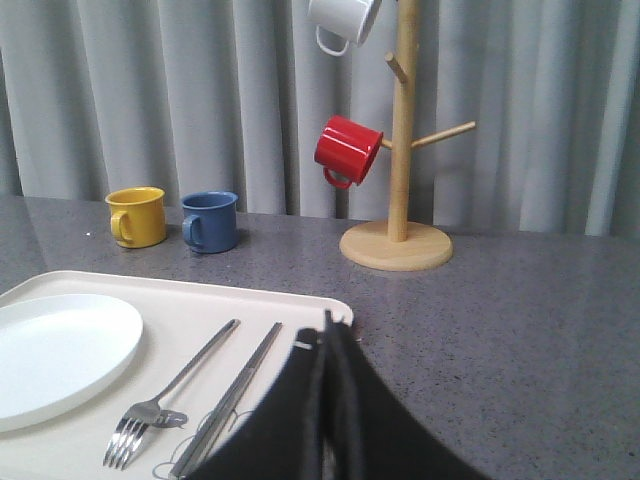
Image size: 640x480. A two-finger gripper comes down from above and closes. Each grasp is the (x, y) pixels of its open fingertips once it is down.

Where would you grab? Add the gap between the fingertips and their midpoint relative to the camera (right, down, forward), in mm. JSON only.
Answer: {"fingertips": [[121, 412], [169, 425]], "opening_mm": 42, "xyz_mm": [-127, 140, 366]}

